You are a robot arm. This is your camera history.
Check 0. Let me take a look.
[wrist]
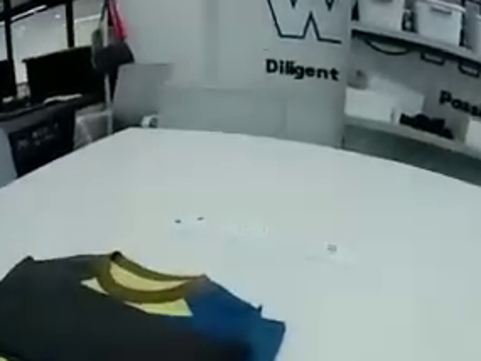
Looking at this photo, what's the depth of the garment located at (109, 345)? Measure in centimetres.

28.2 cm

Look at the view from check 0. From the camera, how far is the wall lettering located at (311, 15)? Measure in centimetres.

241.5 cm

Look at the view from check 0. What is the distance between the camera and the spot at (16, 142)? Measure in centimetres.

191.9 cm

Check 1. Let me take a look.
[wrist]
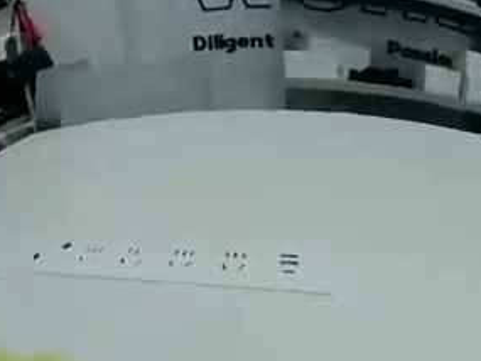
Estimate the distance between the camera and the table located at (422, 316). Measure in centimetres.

20.8 cm

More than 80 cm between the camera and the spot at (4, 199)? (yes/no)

no

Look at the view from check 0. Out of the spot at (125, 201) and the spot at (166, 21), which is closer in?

the spot at (125, 201)

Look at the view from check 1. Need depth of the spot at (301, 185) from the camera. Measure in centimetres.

40.7 cm

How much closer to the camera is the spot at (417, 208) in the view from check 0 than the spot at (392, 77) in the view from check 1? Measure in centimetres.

112.1 cm

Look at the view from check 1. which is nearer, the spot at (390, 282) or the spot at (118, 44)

the spot at (390, 282)

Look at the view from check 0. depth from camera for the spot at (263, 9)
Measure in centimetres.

248.0 cm

